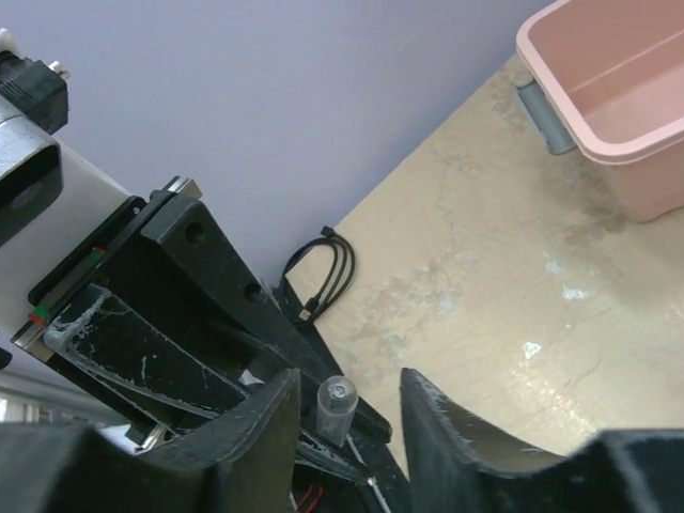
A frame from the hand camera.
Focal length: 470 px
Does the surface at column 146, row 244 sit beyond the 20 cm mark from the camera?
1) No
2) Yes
1

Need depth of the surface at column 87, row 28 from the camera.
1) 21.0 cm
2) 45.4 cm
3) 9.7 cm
2

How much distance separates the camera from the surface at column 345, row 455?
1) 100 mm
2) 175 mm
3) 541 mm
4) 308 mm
2

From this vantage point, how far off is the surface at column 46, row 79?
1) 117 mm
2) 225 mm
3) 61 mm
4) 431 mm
1

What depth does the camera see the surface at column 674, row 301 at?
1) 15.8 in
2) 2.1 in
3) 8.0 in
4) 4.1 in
1

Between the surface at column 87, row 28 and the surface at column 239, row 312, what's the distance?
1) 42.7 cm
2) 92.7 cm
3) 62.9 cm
1

